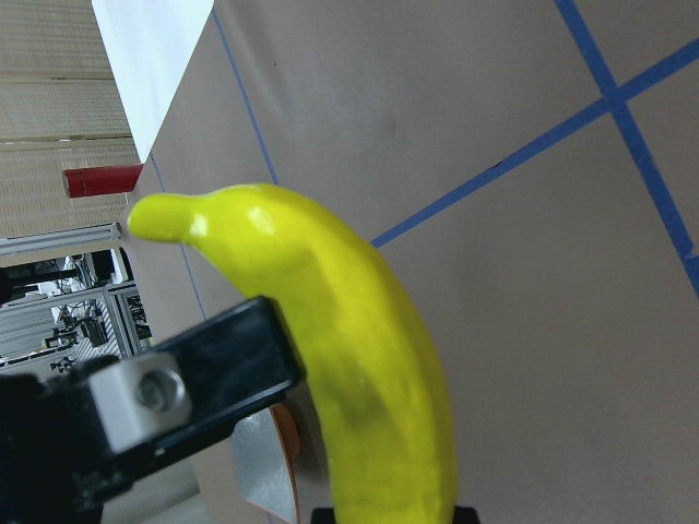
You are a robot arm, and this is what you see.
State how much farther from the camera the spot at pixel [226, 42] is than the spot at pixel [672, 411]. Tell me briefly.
The spot at pixel [226, 42] is 34.9 cm farther back.

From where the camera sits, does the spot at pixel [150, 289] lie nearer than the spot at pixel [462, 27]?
No.

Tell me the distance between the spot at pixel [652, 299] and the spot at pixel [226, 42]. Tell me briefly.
59.0 cm

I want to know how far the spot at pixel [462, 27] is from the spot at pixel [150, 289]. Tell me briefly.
My estimate is 103.1 cm.

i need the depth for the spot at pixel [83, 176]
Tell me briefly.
That's 112.3 cm.

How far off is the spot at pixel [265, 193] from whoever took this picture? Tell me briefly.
Looks like 15.0 cm.

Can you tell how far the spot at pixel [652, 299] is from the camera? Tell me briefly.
Looks like 31.4 cm.

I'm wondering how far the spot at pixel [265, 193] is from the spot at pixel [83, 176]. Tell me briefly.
It comes to 113.9 cm.

